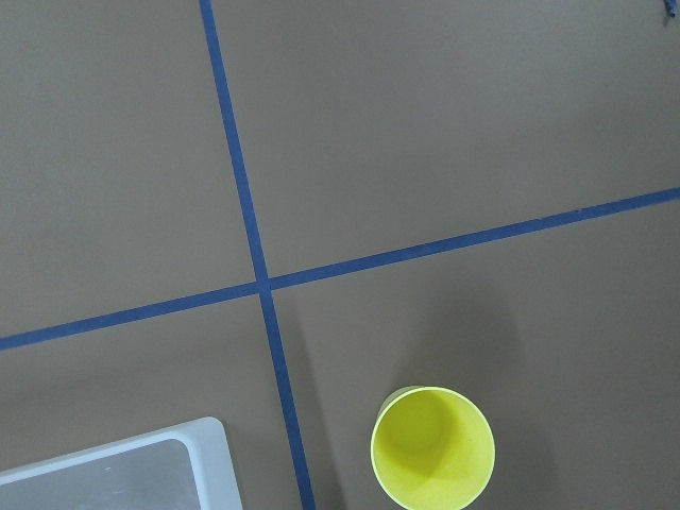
the box seen at (214, 458)/the cup seen at (432, 449) closer to camera - The box
pixel (634, 461) depth value - 38.2 cm
measured depth of pixel (286, 286) - 39.8 cm
Euclidean distance the box seen at (214, 458) to the cup seen at (432, 449) - 16.4 cm
